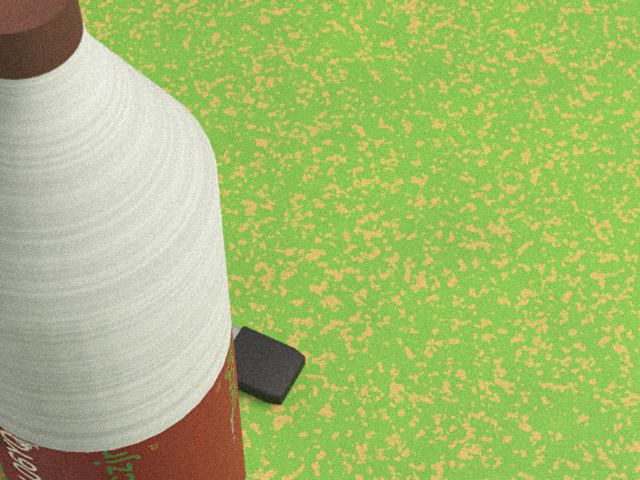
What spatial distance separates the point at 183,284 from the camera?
1.260 feet

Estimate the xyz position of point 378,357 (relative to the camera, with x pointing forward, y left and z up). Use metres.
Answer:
(0.627, -0.026, -0.052)

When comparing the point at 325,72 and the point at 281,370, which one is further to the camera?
the point at 325,72

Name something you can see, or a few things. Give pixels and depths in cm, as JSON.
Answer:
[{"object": "plug", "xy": [265, 365], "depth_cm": 61.4}]

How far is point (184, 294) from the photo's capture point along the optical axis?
38.8cm

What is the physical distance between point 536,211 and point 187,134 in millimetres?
320

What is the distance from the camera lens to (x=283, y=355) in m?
0.617

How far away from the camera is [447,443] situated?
1.980 feet

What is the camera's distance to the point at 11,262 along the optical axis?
35.9 centimetres

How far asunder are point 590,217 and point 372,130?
0.116m

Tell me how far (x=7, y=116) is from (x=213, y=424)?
158 millimetres

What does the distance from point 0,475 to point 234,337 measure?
0.381 ft

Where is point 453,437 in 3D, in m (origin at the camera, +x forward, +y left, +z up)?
(0.605, -0.057, -0.085)

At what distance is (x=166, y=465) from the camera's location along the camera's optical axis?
454mm

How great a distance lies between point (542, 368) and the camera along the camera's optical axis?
0.624 m

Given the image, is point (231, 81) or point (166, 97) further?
point (231, 81)

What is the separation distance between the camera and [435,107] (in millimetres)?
708

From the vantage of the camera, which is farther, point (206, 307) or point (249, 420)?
point (249, 420)
